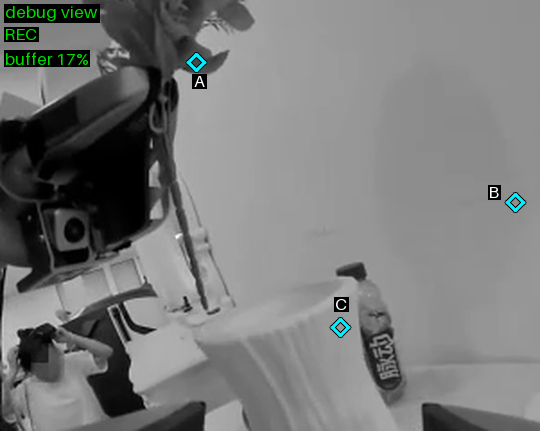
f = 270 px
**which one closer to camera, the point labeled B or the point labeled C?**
point labeled C

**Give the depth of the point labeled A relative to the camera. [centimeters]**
15.0

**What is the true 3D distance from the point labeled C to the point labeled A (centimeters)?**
15.9

